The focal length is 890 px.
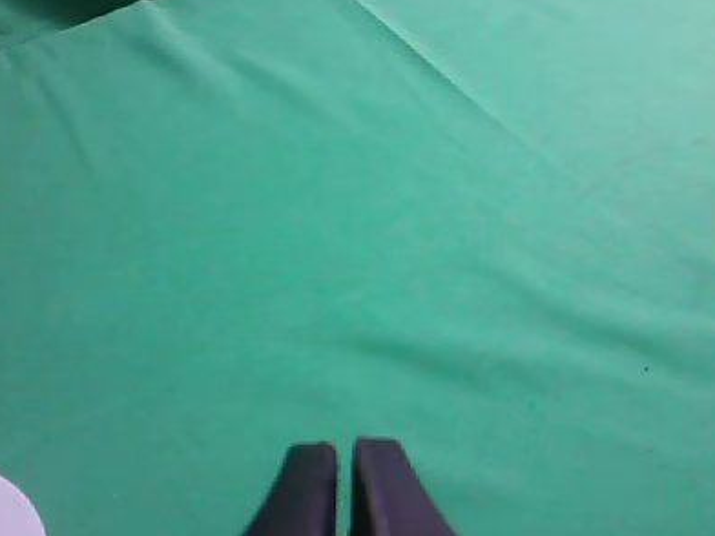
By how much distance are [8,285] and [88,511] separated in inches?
5.51

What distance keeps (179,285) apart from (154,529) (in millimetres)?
127

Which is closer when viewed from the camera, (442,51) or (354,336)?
(354,336)

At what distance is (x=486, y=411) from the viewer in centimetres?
36.2

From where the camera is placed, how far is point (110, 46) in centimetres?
56.7

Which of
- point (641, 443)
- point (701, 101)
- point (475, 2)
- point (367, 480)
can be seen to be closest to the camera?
point (367, 480)

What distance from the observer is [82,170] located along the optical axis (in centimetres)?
48.9

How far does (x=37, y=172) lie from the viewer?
490 mm

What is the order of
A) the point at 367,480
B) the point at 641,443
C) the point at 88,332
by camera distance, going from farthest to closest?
the point at 88,332
the point at 641,443
the point at 367,480

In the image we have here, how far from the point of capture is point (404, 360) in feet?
1.258

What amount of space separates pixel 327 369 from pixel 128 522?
0.333 ft

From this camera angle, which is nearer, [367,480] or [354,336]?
[367,480]

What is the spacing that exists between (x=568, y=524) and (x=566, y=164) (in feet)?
0.661

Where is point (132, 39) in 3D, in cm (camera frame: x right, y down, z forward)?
(-14.4, -14.6, 57.1)

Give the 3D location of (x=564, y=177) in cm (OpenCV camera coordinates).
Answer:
(10.4, -4.5, 45.5)

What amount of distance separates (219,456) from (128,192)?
0.583 ft

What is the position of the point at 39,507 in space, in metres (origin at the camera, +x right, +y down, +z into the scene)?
(-0.124, 0.093, 0.346)

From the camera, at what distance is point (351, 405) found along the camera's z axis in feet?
1.212

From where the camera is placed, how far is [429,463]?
1.140 feet

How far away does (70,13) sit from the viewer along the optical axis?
1.978 ft

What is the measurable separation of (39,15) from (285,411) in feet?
1.196

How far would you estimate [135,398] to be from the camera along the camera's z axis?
0.380 metres

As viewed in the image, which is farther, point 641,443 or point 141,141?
point 141,141
